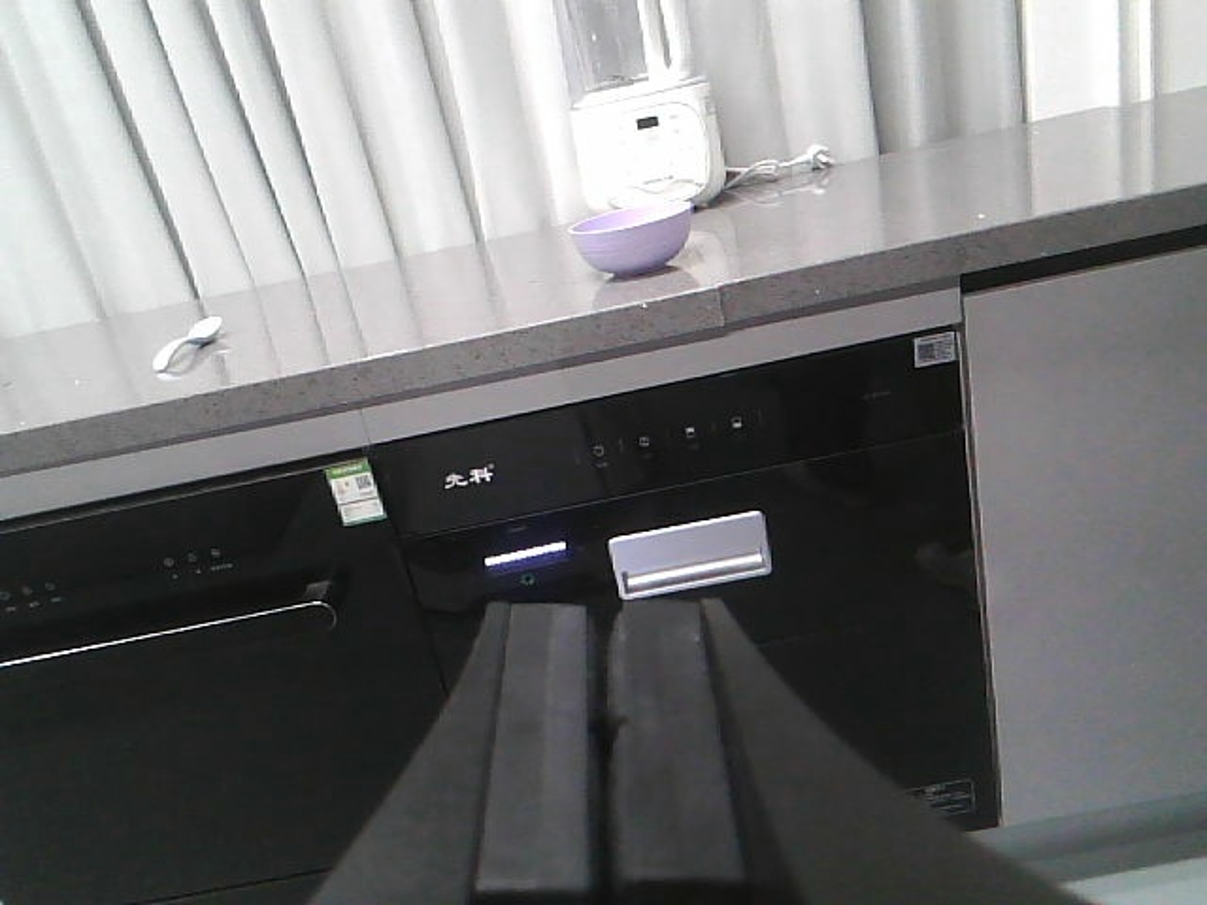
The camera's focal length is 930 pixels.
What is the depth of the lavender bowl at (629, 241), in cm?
97.2
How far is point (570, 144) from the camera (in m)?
1.439
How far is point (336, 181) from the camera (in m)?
1.460
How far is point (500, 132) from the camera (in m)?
1.442
